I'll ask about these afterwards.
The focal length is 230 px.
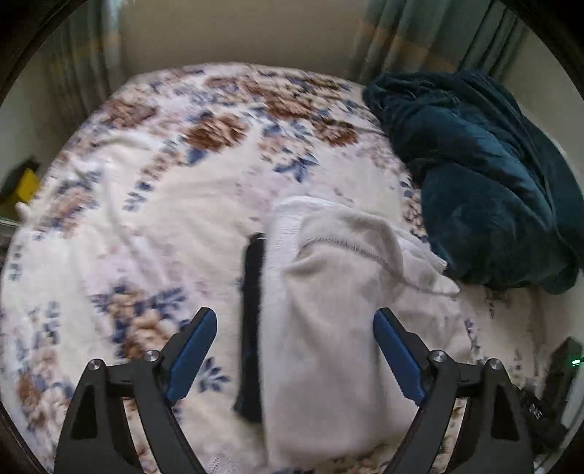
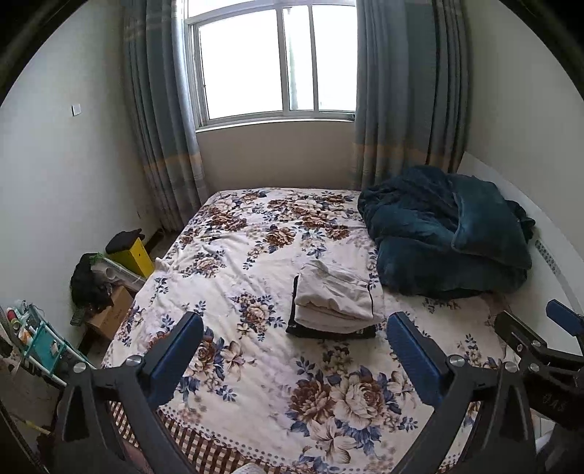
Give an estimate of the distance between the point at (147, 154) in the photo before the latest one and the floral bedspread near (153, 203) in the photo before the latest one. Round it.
The distance is about 19 centimeters.
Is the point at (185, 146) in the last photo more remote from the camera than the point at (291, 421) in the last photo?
Yes.
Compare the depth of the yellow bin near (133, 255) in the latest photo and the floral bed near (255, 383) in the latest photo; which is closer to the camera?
The floral bed, by the look of it.
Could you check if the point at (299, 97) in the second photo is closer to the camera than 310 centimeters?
Yes.
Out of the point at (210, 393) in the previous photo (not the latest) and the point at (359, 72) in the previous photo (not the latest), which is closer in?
It's the point at (210, 393) in the previous photo (not the latest).
